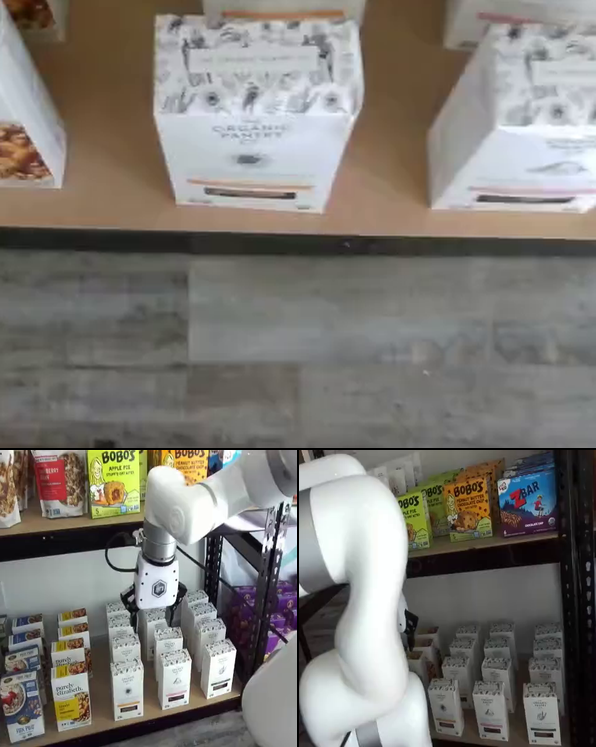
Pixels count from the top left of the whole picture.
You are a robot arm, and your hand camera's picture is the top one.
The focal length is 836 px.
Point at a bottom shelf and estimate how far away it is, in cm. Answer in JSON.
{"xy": [106, 152], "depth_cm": 69.3}
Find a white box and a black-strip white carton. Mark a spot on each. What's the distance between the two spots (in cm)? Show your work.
White box: at (256, 113), depth ≈ 50.3 cm
Black-strip white carton: at (533, 118), depth ≈ 49.5 cm
Gap in the image plane ≈ 16.1 cm
Depth gap = 50.3 - 49.5 = 0.8 cm
Straight-line distance = sqrt(gap in the image plane^2 + depth gap^2) = sqrt(16.1^2 + 0.8^2) = 16.1 cm
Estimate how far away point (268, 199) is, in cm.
65.2
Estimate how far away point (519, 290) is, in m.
0.73
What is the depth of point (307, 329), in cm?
73.6
